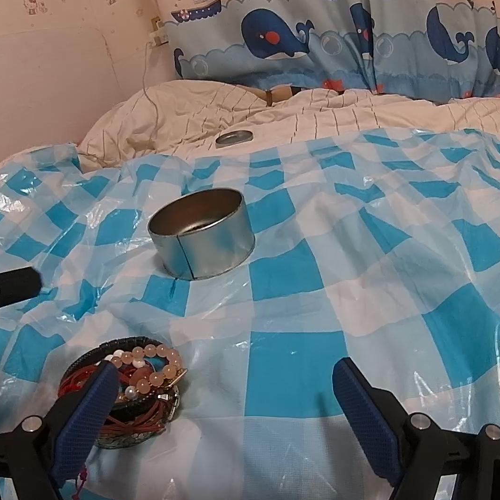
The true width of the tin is 9.2 cm.
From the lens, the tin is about 24.9 cm away.
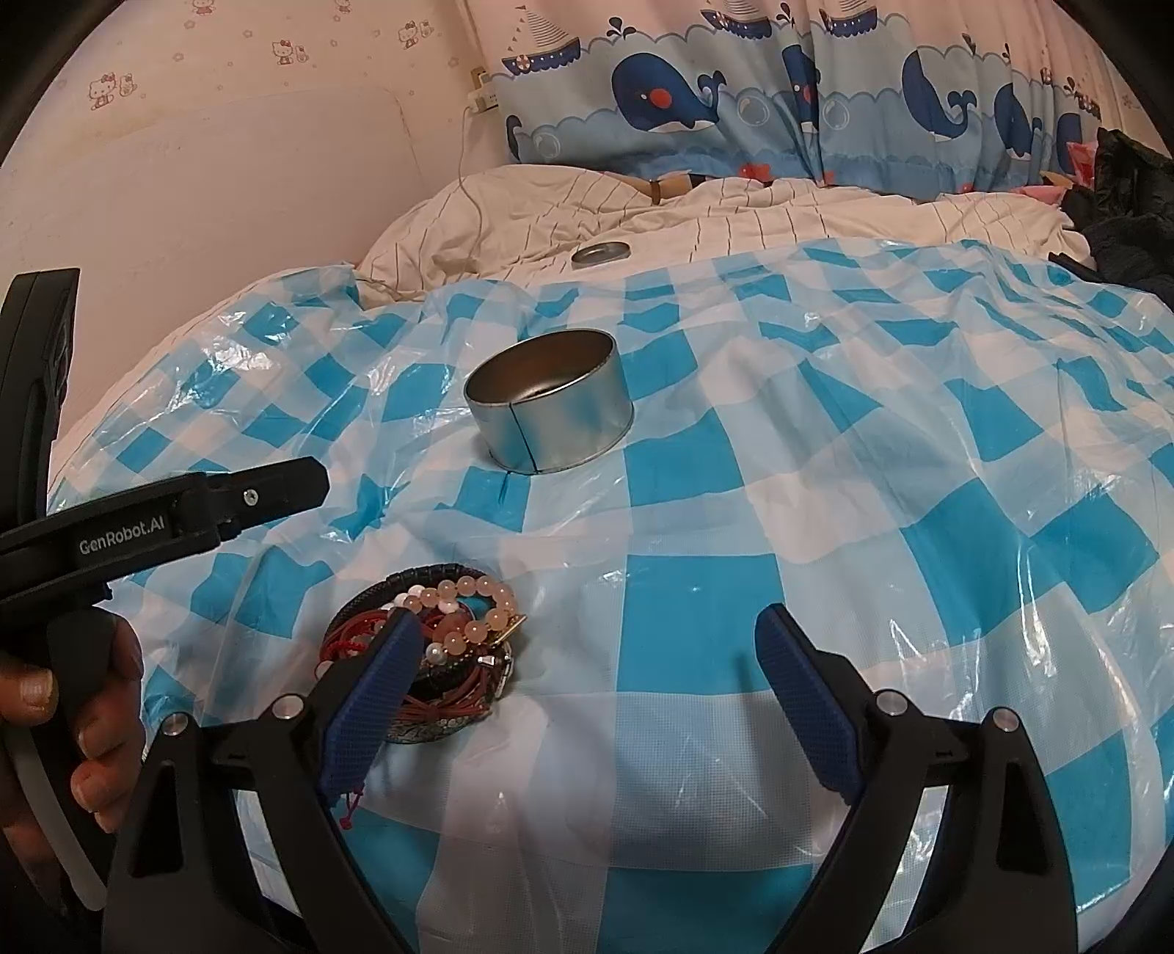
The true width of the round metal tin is 9.1 cm.
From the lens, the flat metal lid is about 69.1 cm away.
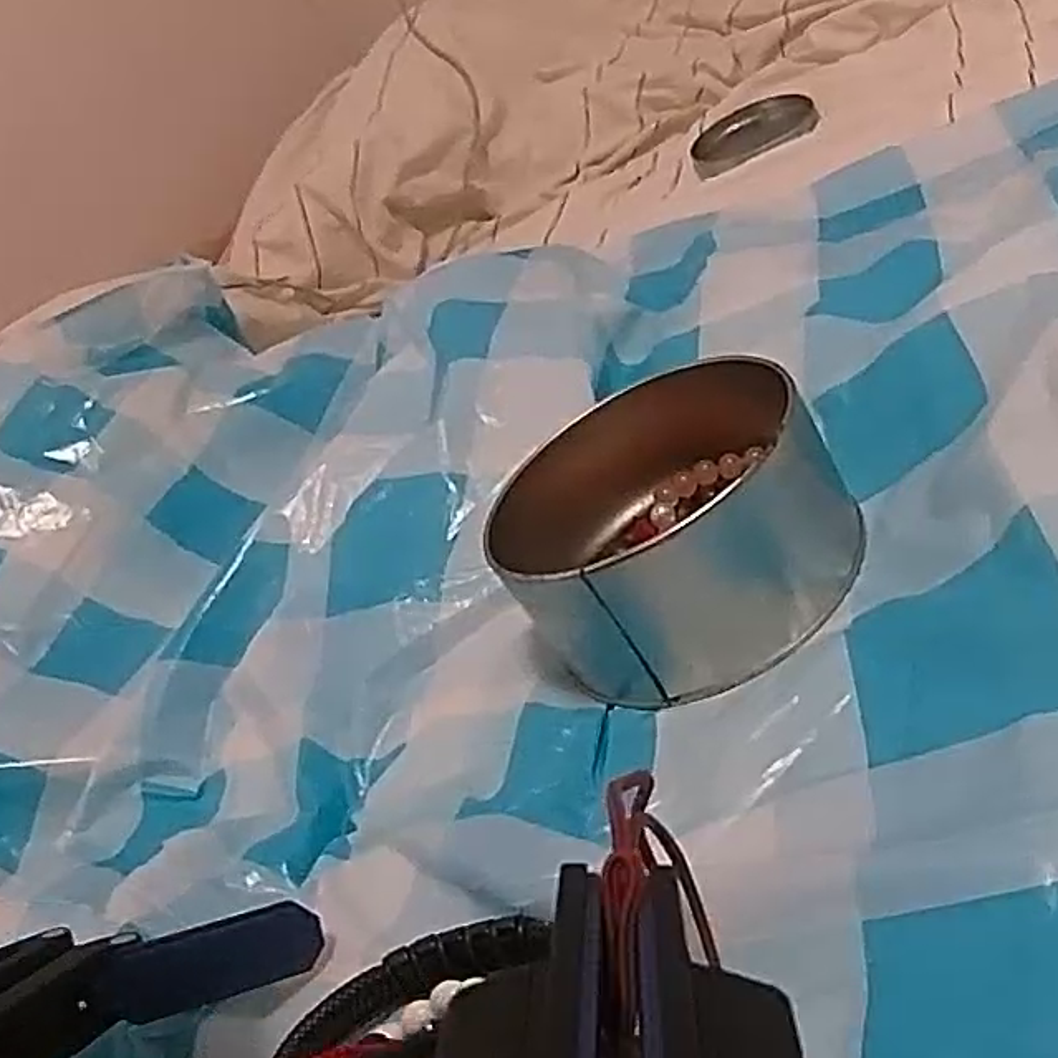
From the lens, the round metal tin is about 24.8 cm away.
